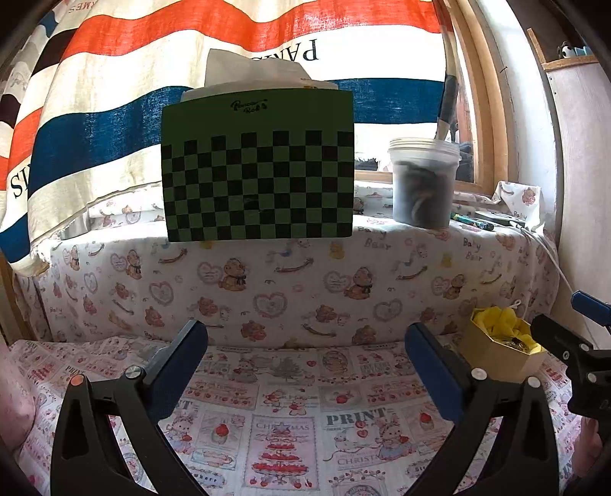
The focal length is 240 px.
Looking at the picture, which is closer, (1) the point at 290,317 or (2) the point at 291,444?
(2) the point at 291,444

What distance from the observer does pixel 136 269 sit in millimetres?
227

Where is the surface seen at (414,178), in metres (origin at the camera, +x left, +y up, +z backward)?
(-0.125, 0.087, -0.235)

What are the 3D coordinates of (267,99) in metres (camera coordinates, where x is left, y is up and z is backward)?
(0.030, 0.127, -0.159)

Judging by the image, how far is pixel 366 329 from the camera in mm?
260

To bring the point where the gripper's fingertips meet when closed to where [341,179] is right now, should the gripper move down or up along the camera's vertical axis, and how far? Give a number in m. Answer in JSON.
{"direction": "up", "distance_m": 0.097}

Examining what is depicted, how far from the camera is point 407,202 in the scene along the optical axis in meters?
0.251

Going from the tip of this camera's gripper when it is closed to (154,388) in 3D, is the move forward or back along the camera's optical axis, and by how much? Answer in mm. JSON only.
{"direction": "back", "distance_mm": 74}

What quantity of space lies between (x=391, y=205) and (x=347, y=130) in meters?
0.176

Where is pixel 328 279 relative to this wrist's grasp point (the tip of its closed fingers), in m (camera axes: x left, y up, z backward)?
(-0.025, 0.009, -0.108)

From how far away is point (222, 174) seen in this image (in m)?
0.180

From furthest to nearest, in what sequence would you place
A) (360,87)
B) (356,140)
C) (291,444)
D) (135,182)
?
(356,140) → (360,87) → (135,182) → (291,444)

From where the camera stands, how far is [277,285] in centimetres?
24.0

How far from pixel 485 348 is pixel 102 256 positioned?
454mm

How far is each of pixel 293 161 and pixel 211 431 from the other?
0.235 m

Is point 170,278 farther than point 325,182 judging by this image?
Yes

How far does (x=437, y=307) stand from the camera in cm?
25.6

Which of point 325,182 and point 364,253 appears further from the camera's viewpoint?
point 364,253

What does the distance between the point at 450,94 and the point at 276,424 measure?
1.275 ft

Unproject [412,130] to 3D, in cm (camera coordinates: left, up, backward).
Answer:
(-14.2, 16.3, -25.2)

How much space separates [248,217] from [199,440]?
0.643 feet

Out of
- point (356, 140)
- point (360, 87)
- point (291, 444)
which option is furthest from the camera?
point (356, 140)

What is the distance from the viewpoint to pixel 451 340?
0.251 metres

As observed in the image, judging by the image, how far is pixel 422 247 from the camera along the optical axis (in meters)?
0.232

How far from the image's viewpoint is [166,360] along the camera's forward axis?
7.0cm

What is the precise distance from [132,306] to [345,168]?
0.300 meters

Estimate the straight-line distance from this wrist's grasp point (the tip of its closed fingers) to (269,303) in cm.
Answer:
12.1
